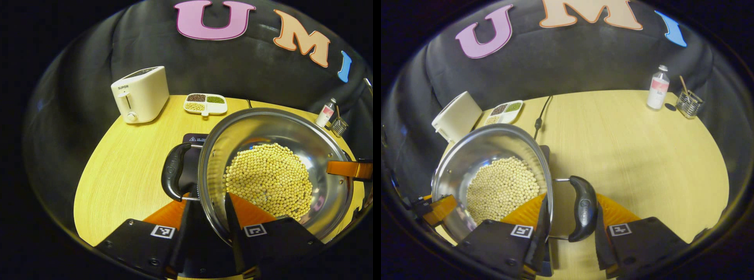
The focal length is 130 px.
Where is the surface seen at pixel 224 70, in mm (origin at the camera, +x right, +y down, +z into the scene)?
(125, -288, 370)

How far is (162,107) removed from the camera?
40.7cm

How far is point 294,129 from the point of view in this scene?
15.5cm

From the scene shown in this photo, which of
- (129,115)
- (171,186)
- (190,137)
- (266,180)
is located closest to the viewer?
(171,186)

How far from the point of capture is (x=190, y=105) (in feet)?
1.247

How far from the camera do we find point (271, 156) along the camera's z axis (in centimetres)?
18.1

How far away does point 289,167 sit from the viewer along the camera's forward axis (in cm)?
16.1

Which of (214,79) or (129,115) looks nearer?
(129,115)

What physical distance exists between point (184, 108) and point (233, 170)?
29.2cm

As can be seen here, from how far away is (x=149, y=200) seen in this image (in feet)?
0.637

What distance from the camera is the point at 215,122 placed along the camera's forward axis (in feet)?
1.118

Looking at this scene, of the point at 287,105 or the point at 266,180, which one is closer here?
the point at 266,180

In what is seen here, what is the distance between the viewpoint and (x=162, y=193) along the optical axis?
20.4cm

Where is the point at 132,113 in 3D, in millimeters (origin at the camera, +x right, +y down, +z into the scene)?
(-147, -79, 304)

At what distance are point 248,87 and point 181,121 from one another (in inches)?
12.28

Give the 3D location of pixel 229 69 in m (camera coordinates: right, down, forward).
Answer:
(0.144, -0.294, 0.361)

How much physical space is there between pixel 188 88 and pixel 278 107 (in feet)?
1.267

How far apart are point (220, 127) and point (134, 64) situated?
0.474 metres

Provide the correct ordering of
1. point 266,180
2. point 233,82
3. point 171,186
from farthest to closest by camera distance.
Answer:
point 233,82
point 266,180
point 171,186

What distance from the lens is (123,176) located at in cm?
22.9

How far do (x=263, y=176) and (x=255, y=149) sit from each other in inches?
2.27

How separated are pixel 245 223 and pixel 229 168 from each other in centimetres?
11.6

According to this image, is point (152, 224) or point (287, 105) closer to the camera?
point (152, 224)
